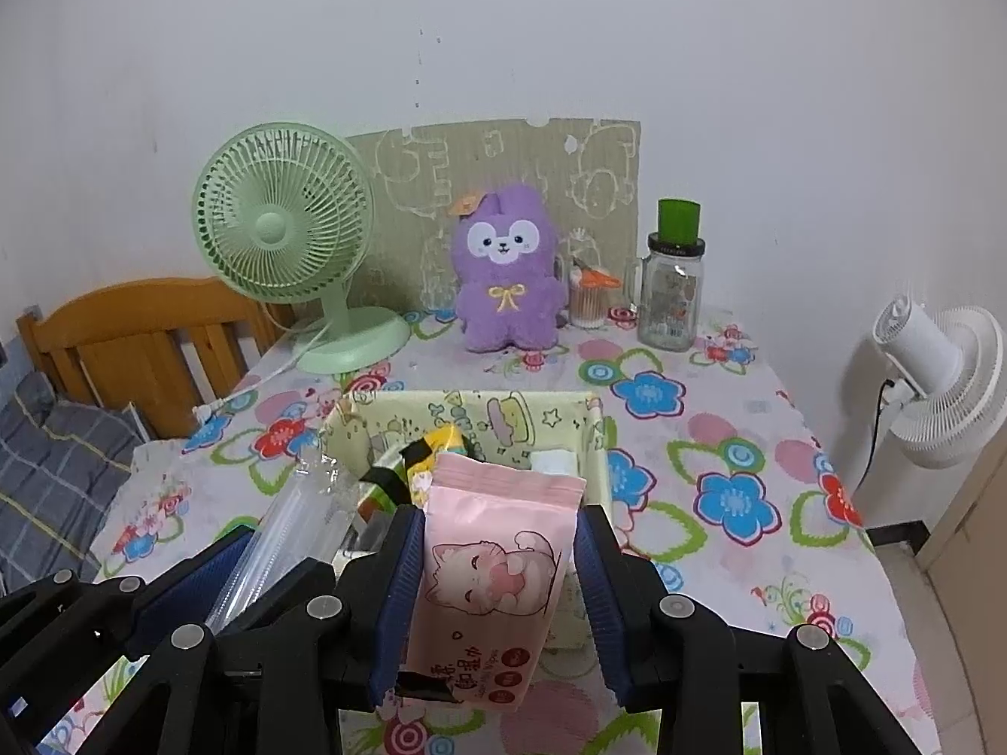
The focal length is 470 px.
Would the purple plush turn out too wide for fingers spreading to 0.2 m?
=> no
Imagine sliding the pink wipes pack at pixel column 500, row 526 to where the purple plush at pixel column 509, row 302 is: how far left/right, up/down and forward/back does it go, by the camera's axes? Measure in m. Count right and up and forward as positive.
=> (+0.011, +0.151, +0.435)
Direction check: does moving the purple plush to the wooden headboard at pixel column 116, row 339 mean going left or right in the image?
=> left
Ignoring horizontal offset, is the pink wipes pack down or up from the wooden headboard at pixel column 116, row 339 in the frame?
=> down
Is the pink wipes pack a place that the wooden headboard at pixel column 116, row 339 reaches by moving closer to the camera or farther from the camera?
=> closer
